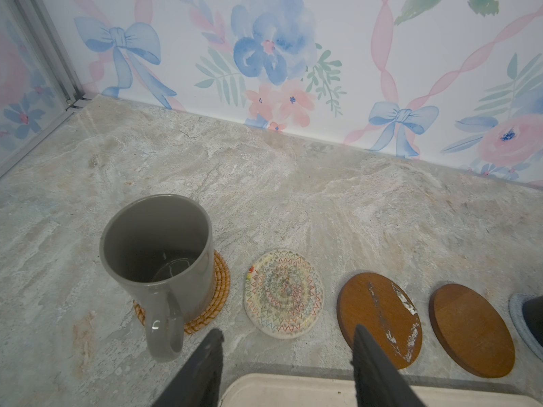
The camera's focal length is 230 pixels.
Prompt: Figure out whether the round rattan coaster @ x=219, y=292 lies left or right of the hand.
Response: I'd say left.

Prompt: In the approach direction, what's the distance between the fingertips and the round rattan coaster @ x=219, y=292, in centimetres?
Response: Around 14.6 cm to go.

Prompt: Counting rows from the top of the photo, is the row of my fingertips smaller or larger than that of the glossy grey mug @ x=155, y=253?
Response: The row number is larger for the fingertips.

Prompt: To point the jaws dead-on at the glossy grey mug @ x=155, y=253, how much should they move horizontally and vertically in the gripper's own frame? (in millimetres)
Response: In gripper coordinates, pointing the fingers straight at the glossy grey mug @ x=155, y=253 calls for a shift of 135 mm left and 63 mm down.

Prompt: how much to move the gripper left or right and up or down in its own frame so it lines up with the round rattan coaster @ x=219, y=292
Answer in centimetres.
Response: Move the gripper 7.7 cm left and 12.3 cm down.

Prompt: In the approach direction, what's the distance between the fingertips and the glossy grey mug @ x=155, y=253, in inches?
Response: 5.5 in forward.

